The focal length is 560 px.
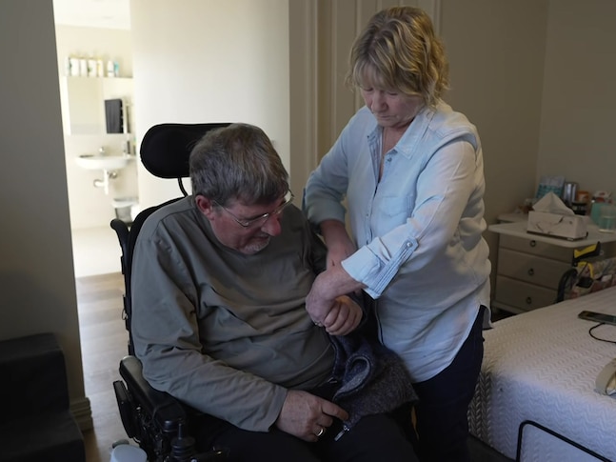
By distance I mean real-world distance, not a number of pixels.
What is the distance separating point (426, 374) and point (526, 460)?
48 cm

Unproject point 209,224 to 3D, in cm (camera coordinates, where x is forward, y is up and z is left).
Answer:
(124, 1, 22)

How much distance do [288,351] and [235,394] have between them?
6.9 inches

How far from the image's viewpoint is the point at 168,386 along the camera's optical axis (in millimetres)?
1110

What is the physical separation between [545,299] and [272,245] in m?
2.10

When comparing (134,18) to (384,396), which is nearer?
(384,396)

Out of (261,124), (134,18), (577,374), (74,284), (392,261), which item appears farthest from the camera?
(134,18)

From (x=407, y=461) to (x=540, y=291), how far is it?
2.09 metres

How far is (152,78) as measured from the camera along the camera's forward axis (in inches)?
154

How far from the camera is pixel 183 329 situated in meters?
1.13

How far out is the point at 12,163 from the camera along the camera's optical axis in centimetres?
191

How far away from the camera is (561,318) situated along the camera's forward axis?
1.93 metres

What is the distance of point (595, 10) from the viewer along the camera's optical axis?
123 inches

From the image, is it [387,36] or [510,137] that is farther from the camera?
[510,137]

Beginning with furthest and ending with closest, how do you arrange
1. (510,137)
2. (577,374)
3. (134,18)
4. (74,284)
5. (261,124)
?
1. (134,18)
2. (510,137)
3. (261,124)
4. (74,284)
5. (577,374)

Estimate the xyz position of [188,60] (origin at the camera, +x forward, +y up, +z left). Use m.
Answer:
(3.28, 0.99, 0.70)

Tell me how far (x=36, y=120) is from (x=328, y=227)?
1180mm

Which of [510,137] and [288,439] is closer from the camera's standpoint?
[288,439]

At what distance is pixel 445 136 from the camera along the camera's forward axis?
1.12 m

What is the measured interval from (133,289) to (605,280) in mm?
2050

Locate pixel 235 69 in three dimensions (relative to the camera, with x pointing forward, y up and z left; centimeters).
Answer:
(280, 80, 36)

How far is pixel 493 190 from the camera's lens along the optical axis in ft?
10.8

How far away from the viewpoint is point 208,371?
1.11m
